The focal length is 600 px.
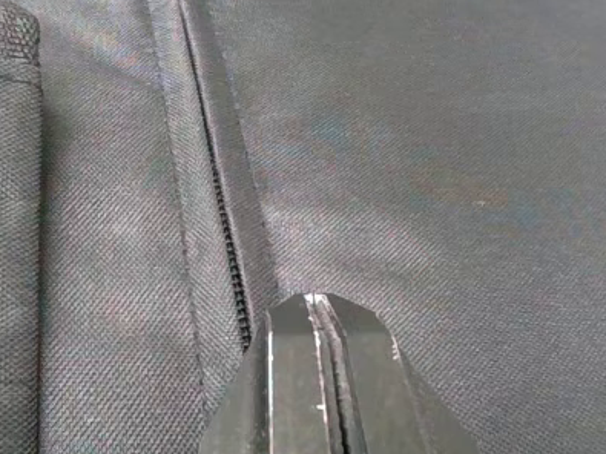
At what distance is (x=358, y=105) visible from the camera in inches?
6.31

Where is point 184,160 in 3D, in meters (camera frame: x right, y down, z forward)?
(-0.027, -0.015, 0.134)

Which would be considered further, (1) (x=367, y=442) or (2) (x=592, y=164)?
(2) (x=592, y=164)

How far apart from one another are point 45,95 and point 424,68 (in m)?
0.105

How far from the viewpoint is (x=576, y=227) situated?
14.5 cm

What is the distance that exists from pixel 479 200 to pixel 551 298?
2.8 cm

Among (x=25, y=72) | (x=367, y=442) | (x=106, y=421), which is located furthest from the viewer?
(x=25, y=72)

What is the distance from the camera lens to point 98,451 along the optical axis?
0.289 ft

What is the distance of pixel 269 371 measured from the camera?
7.2cm

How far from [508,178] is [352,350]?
0.092m

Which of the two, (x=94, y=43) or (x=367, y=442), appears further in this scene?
(x=94, y=43)

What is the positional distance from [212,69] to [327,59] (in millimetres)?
35

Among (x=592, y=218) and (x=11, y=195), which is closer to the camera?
(x=11, y=195)

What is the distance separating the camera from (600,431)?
0.361ft

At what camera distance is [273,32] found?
178 millimetres

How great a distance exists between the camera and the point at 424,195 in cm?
13.9

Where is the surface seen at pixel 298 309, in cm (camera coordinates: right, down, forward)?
(-0.1, 1.2, 8.5)

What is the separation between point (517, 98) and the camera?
0.179 meters

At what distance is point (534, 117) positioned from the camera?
0.174 m

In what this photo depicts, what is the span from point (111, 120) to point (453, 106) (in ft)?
0.296

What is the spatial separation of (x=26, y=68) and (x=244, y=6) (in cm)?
7.5

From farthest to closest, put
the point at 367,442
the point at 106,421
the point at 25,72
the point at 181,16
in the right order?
the point at 181,16 → the point at 25,72 → the point at 106,421 → the point at 367,442

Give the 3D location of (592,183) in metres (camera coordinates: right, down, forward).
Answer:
(0.074, -0.011, 0.159)
